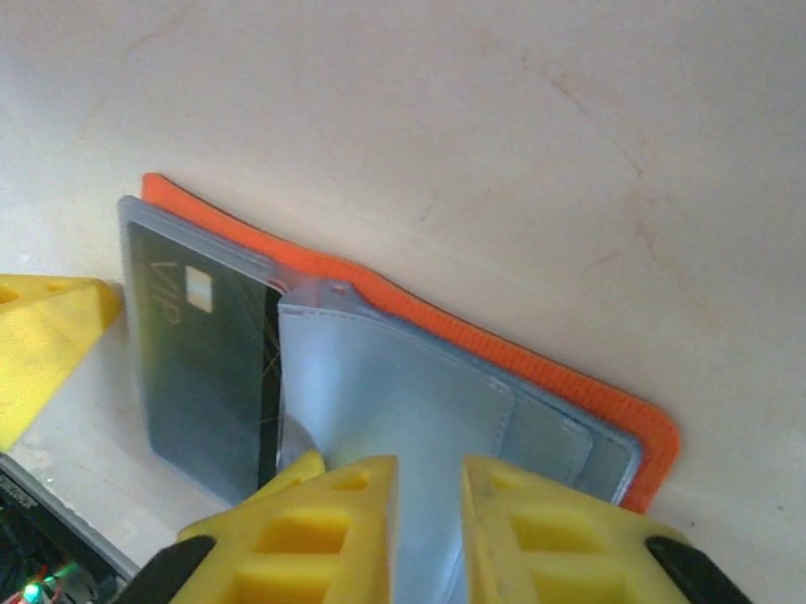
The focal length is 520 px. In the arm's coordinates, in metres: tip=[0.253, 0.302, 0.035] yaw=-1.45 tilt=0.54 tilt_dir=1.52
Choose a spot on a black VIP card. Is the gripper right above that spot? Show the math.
Black VIP card: at (199, 360)
Spot straight below the gripper: (469, 433)
Offset right in the picture ≈ -0.081 m
Offset up in the picture ≈ -0.004 m
Picture right, in the arm's axes = (cos(yaw), sin(yaw)) = (cos(-1.45), sin(-1.45)) = (0.121, -0.993)
Picture up, in the arm's axes = (-sin(yaw), cos(yaw)) = (0.993, 0.121)
Move = offset right × picture right + offset up × picture up = -0.081 × (0.121, -0.993) + (-0.004) × (0.993, 0.121) = (-0.014, 0.080) m
New position = tip + move = (0.253, 0.302) + (-0.014, 0.080) = (0.239, 0.382) m
Length of the move = √((-0.014)² + 0.080²) = 0.081 m
Lined up (within 0.02 m)? 0.081 ≥ 0.02, so no
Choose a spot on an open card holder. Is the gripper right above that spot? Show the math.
Open card holder: at (531, 365)
Spot straight below the gripper: (469, 433)
Offset right in the picture ≈ 0.010 m
Offset up in the picture ≈ 0.017 m
Picture right, in the arm's axes = (cos(yaw), sin(yaw)) = (cos(-1.45), sin(-1.45)) = (0.121, -0.993)
Picture up, in the arm's axes = (-sin(yaw), cos(yaw)) = (0.993, 0.121)
Move = offset right × picture right + offset up × picture up = 0.010 × (0.121, -0.993) + 0.017 × (0.993, 0.121) = (0.018, -0.008) m
New position = tip + move = (0.253, 0.302) + (0.018, -0.008) = (0.271, 0.294) m
Length of the move = √(0.018² + (-0.008)²) = 0.01970 m
Lined up (within 0.02 m)? 0.01970 < 0.02, so yes
